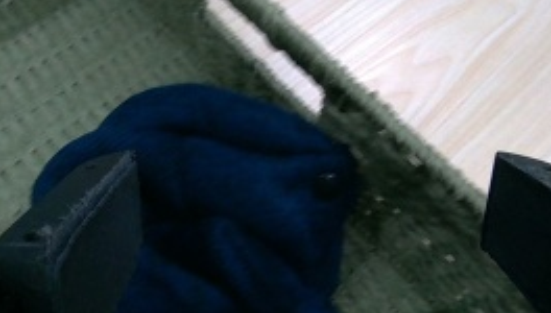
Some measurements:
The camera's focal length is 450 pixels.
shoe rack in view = 0
the navy cloth near (228,211) depth (centimeters) = 18
